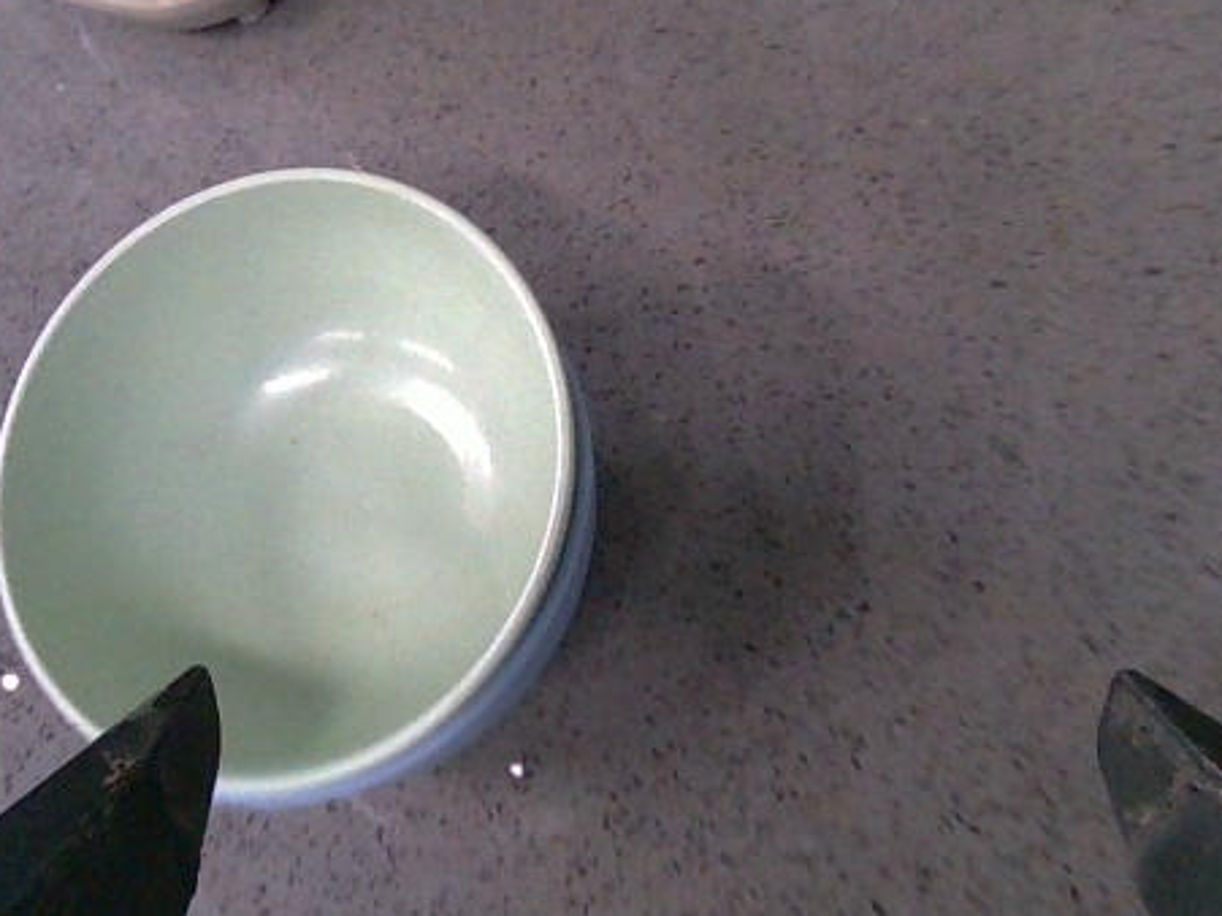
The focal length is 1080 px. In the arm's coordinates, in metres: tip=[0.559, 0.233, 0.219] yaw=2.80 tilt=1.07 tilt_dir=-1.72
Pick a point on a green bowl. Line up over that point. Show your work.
Green bowl: at (285, 464)
Going straight down, the gripper lands at: (811, 905)
Gap right in the image ~ -0.125 m
Gap up in the image ~ 0.110 m
Image right, in the arm's axes = (cos(yaw), sin(yaw)) = (cos(2.80), sin(2.80)) = (-0.942, 0.335)
Image up, in the arm's axes = (-sin(yaw), cos(yaw)) = (-0.335, -0.942)
Move = gap right * image right + gap up * image up = -0.125 * (-0.942, 0.335) + 0.110 * (-0.335, -0.942) = (0.081, -0.145) m
Goal = tip + move = (0.559, 0.233) + (0.081, -0.145) = (0.640, 0.088) m
Length of the move = sqrt(0.081**2 + (-0.145)**2) = 0.166 m
Lined up before moving (within 0.02 m)? 0.166 >= 0.02, so no
